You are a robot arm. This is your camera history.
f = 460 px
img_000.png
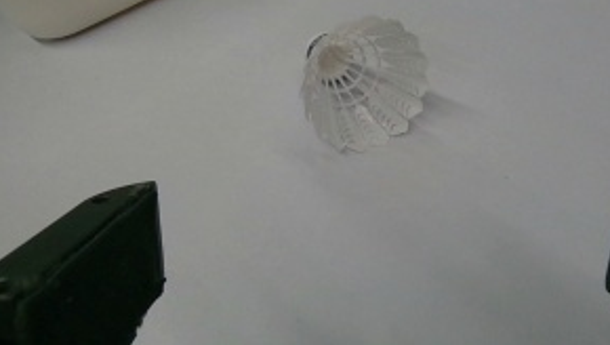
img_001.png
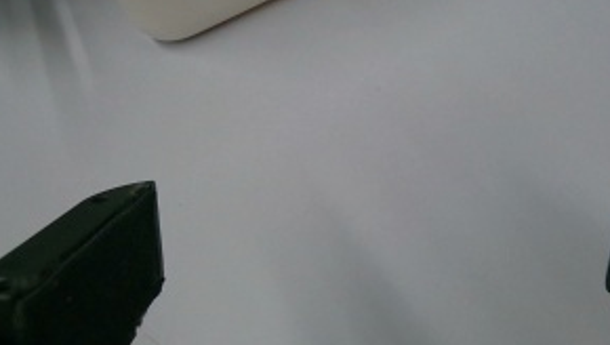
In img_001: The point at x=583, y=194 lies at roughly 194 mm from the camera.
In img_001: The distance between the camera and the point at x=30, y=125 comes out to 308 mm.
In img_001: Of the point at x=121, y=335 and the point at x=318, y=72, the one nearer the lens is the point at x=121, y=335.
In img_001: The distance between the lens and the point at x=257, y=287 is 202 mm.
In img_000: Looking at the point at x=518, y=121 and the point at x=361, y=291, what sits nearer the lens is the point at x=361, y=291.
